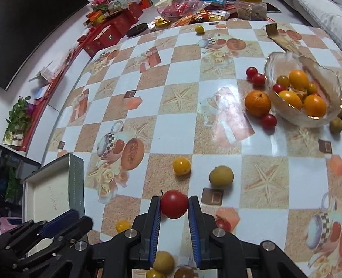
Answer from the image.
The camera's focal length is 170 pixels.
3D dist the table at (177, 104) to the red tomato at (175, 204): 18.5 cm
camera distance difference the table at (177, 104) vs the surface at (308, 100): 10.0 cm
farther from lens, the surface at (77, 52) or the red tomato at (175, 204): the surface at (77, 52)
